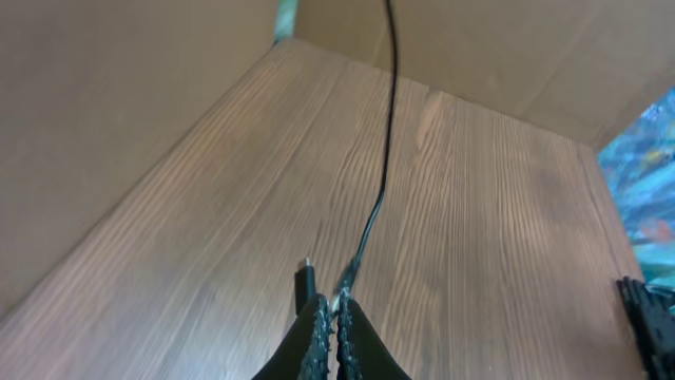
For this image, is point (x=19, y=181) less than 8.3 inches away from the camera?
No
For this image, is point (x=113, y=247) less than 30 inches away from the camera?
Yes
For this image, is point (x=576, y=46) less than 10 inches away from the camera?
No
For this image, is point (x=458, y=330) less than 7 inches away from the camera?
No
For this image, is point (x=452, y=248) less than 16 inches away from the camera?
No
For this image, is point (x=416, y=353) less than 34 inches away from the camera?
Yes
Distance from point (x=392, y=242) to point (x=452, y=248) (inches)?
It's about 3.9 inches.
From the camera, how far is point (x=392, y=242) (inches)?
The depth is 20.0 inches.
